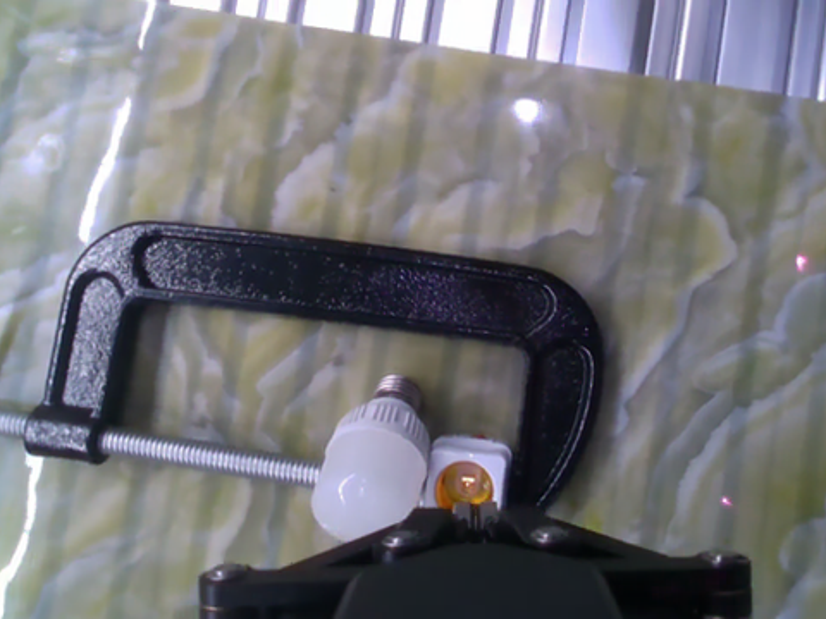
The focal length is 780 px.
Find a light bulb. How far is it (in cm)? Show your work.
Pixel: (376, 453)
Edge pixels: (327, 445), (426, 474)
Apparent size = √((426 - 327)² + (474 - 445)²) = 103 px
True size ≈ 4.8 cm
Depth = focal length × true size / apparent size = 780 × 4.8 / 103 = 36.3 cm
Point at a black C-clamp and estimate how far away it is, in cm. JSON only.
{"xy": [159, 263], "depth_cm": 42.9}
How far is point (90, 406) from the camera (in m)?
0.42
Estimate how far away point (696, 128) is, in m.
0.44
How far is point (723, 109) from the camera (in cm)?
43.6
